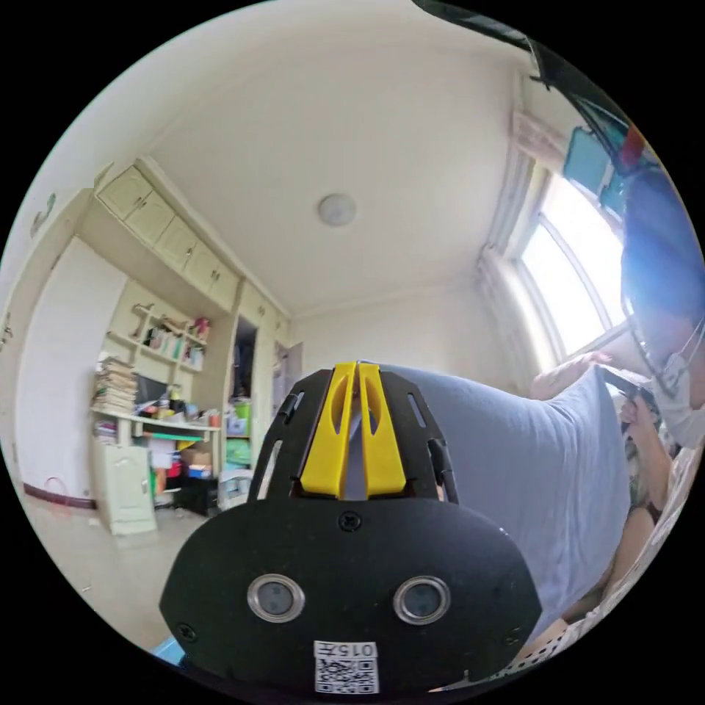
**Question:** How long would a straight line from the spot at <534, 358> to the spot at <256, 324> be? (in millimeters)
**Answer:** Around 6071mm.

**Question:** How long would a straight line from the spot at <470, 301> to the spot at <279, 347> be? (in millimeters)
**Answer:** Around 5553mm.

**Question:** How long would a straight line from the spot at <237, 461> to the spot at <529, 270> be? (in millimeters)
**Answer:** Around 7326mm.

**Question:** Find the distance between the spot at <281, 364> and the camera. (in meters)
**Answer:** Around 5.25m.

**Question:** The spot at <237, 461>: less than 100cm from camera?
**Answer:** Nope.

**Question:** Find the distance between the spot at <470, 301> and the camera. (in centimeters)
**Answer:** Around 531cm.

